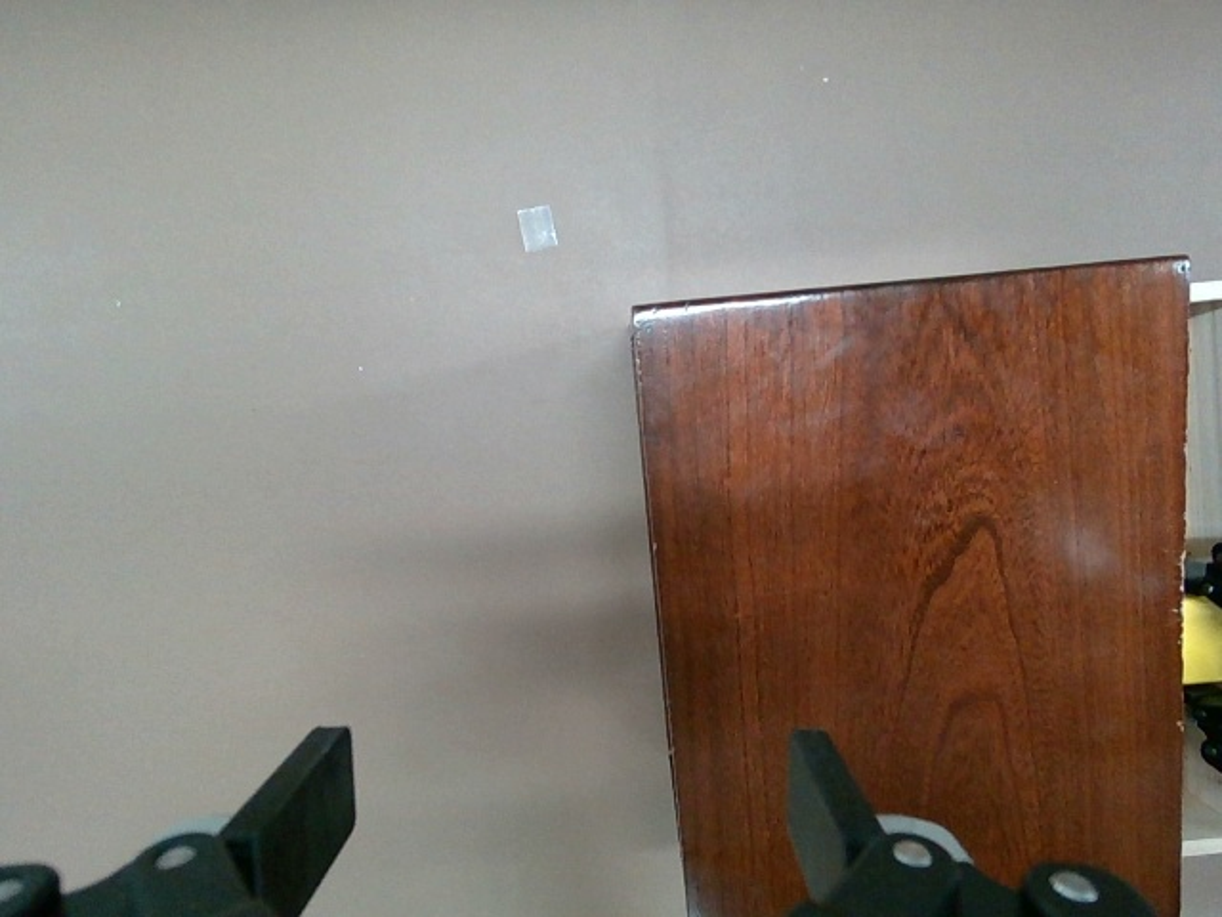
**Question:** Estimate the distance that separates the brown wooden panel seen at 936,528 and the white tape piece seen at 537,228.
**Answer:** about 34.4 cm

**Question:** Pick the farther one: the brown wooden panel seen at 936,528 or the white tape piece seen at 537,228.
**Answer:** the white tape piece

